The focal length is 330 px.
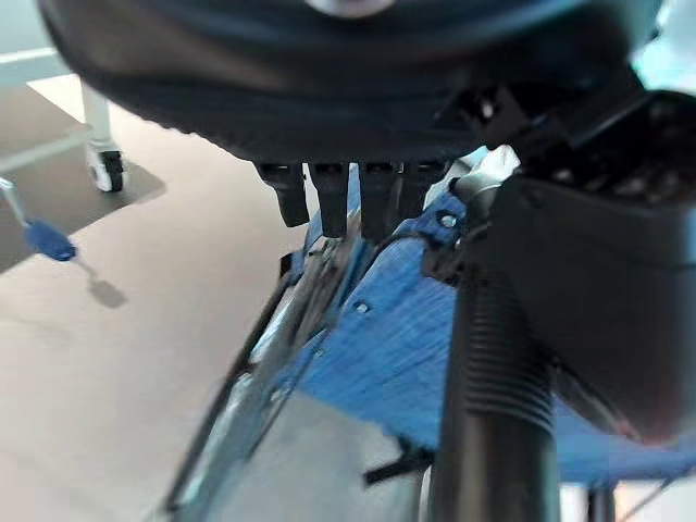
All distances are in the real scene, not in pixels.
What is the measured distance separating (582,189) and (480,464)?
0.070 metres

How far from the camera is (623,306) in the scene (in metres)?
0.054

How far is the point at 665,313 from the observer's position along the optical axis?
0.166 feet

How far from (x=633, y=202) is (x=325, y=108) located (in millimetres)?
51

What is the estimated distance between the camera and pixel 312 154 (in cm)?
7.8

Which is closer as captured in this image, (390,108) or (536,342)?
(390,108)

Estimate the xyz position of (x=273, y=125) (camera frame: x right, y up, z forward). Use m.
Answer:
(-0.017, 0.029, 0.064)

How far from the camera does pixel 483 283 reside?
4.56 inches

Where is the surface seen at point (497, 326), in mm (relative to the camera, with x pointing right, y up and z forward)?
(42, -17, 105)

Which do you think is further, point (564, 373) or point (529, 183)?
point (564, 373)

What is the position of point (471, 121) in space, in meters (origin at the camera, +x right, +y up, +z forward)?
(0.021, 0.029, 0.063)

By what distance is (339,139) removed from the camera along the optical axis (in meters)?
0.070

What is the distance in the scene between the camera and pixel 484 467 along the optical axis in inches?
3.28

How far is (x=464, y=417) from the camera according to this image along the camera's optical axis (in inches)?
3.68

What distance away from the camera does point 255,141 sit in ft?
0.232

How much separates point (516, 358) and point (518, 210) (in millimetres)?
53

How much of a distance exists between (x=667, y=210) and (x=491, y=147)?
29 millimetres

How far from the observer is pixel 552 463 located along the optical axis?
0.282 feet

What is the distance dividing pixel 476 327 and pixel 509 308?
0.012 m

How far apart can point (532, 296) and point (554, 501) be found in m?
0.053

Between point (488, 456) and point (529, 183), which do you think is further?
point (488, 456)
